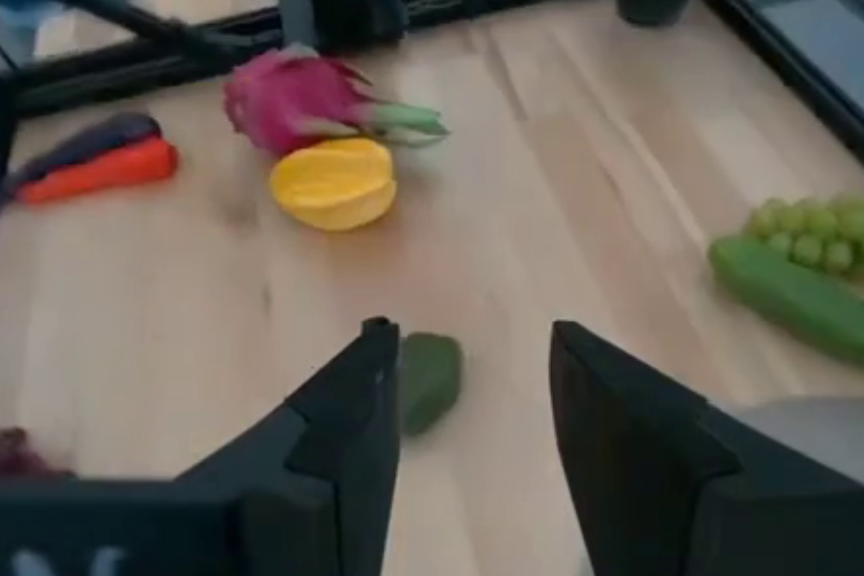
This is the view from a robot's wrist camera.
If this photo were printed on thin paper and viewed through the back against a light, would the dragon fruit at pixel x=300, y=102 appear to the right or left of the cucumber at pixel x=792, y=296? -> right
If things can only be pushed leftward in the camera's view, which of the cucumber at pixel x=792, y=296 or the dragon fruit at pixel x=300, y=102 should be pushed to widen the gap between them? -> the dragon fruit
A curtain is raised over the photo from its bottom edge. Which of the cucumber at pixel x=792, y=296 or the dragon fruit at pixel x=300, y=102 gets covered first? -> the cucumber
